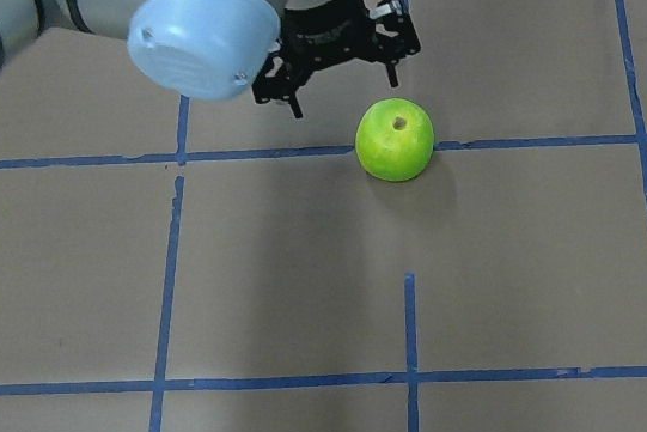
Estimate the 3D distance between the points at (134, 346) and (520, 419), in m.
0.375
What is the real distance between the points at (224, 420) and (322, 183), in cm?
25.1
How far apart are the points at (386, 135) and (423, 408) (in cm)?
26.1
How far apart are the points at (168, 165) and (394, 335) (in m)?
0.305
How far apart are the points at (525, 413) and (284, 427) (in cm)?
22.3
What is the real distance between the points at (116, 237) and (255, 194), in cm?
14.9
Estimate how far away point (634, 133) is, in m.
0.873
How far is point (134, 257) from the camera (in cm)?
85.0
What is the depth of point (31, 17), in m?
0.473
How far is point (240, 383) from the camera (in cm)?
79.4
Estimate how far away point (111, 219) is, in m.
0.869
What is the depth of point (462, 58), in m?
0.925
